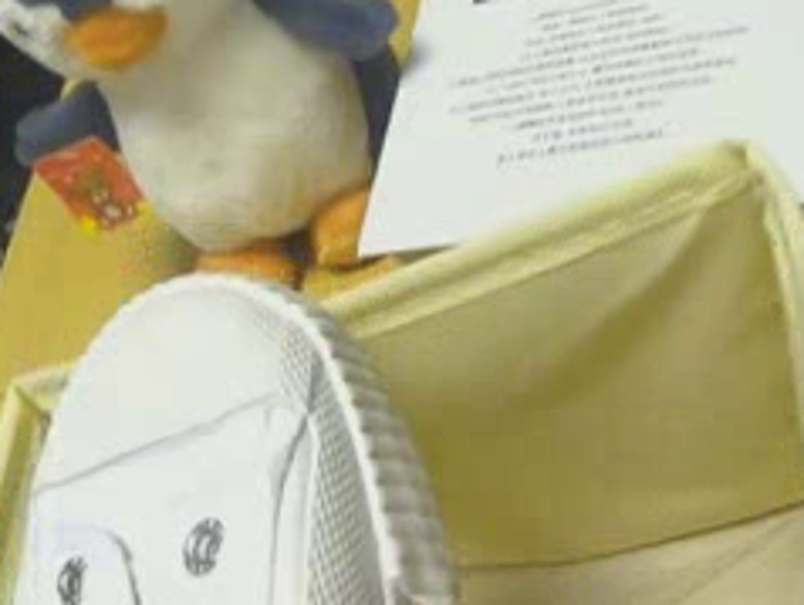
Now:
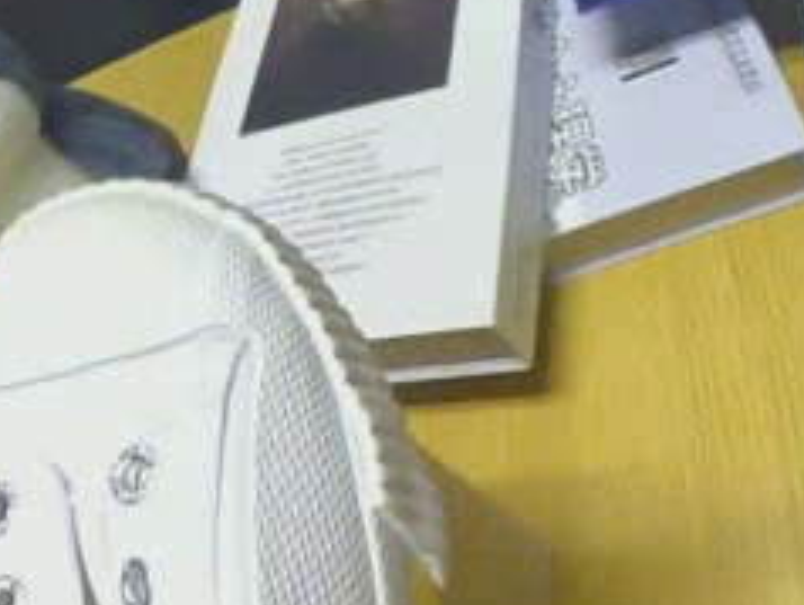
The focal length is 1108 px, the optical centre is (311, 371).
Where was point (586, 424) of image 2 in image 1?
out of view
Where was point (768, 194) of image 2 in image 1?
out of view
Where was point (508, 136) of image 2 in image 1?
out of view
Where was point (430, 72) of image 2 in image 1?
out of view
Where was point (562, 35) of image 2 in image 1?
out of view
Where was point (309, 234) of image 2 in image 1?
[590, 99]
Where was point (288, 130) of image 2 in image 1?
out of view
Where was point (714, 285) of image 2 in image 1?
out of view
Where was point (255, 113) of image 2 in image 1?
out of view
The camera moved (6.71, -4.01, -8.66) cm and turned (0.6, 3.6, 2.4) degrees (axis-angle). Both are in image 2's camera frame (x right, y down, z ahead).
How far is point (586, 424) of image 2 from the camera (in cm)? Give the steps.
Match in image 1: out of view, so can't triangulate
Estimated depth ≈ 41.3 cm
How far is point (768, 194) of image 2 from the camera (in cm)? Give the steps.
Match in image 1: out of view, so can't triangulate
Estimated depth ≈ 39.5 cm
